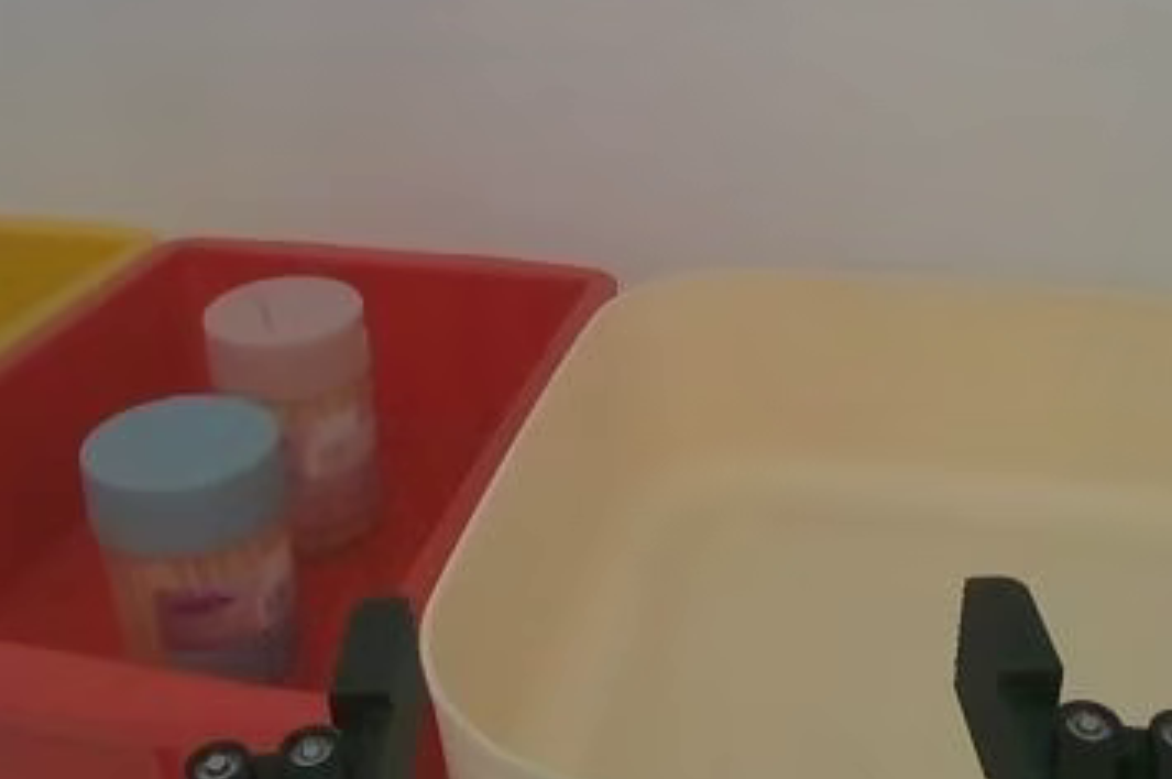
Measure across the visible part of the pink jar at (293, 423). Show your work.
Physical size: about 8.5 cm
Opposite edges: (282, 278), (304, 548)
Size in the image = sqrt((304 - 282)^2 + (548 - 278)^2) = 271 px
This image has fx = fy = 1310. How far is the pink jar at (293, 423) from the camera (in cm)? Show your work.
Depth = focal length * physical size / size in the image = 1310 * 8.5 / 271 = 41.1 cm
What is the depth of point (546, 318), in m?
0.462
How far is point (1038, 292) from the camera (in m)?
0.415
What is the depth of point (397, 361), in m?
0.484
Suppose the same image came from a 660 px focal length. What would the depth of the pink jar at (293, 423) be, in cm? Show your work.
Depth = focal length * physical size / size in the image = 660 * 8.5 / 271 = 20.7 cm
